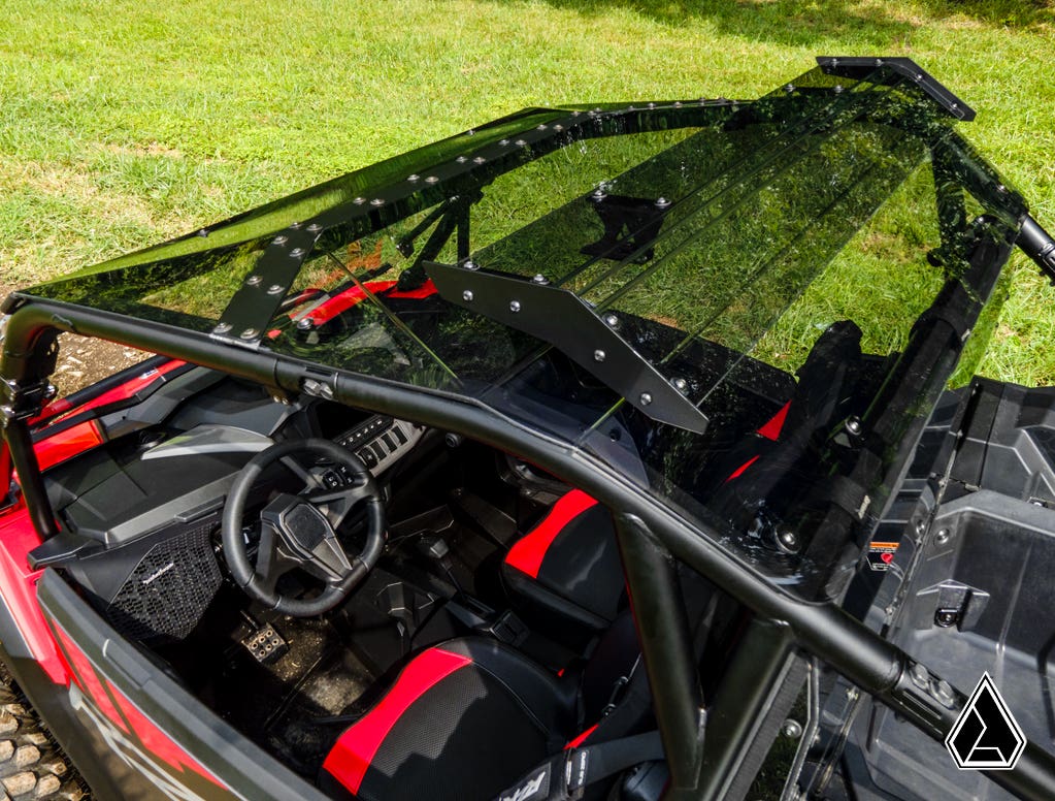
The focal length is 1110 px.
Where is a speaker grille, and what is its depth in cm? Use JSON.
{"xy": [168, 589], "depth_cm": 224.2}
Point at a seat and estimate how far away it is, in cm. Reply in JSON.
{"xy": [569, 564], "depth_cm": 251.0}
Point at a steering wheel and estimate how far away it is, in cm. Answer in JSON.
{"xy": [303, 527], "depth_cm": 221.6}
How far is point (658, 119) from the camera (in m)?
2.41
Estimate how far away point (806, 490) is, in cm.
154.3
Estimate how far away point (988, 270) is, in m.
2.13
